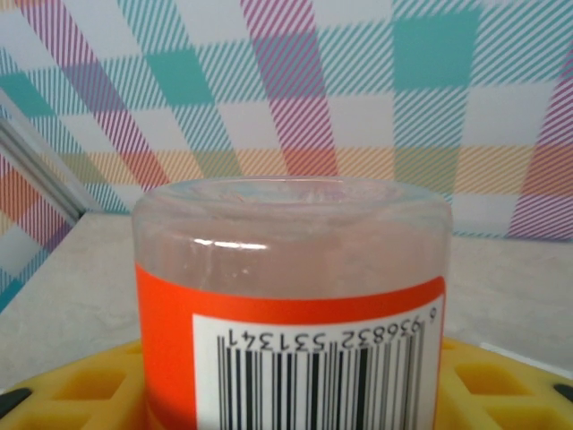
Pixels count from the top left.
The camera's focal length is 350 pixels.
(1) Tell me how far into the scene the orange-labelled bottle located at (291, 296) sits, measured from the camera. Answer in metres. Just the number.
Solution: 0.045
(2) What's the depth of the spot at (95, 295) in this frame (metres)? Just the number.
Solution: 0.671
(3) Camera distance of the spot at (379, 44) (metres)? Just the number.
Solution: 0.408
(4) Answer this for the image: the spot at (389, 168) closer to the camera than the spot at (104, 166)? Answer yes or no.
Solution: yes
